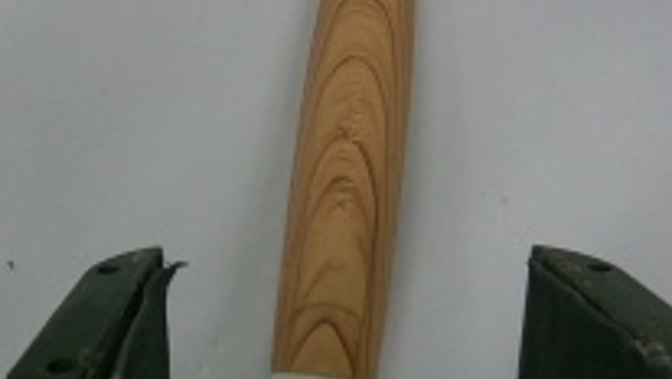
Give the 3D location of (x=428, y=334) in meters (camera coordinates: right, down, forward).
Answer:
(0.021, 0.032, 0.157)

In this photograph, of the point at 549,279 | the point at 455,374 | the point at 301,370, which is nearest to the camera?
the point at 549,279

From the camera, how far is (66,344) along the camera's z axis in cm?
7.0

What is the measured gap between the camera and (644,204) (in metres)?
0.169

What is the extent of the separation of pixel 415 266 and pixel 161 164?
63mm

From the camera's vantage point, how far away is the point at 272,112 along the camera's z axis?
0.557 feet

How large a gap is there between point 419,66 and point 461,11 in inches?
0.72

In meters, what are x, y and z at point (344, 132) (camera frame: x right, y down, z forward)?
(0.001, -0.011, 0.147)

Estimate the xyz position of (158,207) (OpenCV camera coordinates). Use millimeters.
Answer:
(-41, 4, 162)

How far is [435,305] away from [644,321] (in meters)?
0.082

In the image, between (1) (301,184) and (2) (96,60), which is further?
(2) (96,60)

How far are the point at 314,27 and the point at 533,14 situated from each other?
0.056 m

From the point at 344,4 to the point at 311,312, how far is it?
0.225ft

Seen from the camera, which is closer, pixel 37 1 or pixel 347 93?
pixel 347 93

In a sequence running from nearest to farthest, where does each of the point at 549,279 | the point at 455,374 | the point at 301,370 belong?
the point at 549,279, the point at 301,370, the point at 455,374

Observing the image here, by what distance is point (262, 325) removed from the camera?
0.156 meters

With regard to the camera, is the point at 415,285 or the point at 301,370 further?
the point at 415,285

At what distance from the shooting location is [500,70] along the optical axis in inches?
6.93

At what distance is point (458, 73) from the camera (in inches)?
6.89

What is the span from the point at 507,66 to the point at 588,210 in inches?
1.55

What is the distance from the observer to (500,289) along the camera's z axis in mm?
161

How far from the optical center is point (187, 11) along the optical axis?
0.176m

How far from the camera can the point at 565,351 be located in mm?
90
